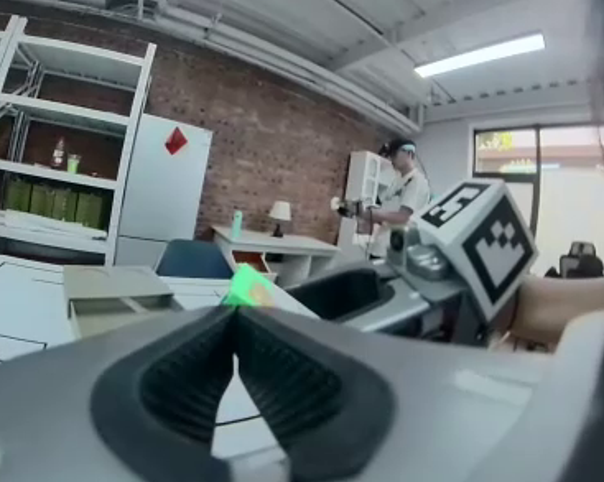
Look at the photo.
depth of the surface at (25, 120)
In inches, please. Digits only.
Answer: 39.8
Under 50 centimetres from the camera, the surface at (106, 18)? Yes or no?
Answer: No
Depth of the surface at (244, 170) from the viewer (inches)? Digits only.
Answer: 95.9
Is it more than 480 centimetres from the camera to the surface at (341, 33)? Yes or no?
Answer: No
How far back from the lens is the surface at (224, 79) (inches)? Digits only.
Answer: 80.7
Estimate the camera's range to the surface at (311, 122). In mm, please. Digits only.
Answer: 2828
